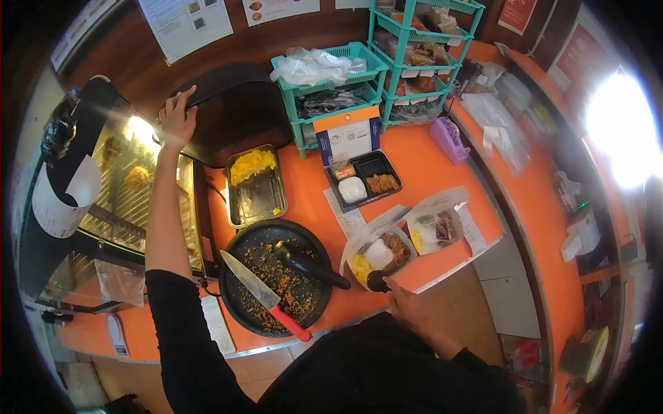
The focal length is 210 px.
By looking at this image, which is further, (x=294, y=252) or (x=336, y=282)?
(x=294, y=252)

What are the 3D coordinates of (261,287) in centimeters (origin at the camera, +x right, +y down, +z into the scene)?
(-21.0, 20.8, 55.2)

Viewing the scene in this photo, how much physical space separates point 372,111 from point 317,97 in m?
0.185

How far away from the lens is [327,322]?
0.578 metres

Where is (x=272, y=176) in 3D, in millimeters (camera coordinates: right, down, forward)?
(-235, -142, 757)

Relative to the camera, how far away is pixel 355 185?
692 mm

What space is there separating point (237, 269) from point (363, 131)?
0.592m

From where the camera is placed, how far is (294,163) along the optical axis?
787 mm

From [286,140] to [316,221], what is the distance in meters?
0.368

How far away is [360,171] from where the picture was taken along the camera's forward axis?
72.5 centimetres

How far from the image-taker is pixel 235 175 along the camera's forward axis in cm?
71.9

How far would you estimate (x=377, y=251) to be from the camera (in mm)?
606

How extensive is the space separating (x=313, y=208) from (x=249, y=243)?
0.240 metres

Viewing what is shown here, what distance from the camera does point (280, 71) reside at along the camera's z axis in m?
0.475

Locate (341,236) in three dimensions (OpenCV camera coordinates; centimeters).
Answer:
(2.0, 6.9, 65.4)

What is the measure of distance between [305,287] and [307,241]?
0.450ft

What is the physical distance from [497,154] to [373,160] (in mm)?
562

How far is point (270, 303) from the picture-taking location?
0.538 m

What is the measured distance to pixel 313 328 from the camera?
1.856 feet

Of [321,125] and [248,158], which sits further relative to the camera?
[248,158]
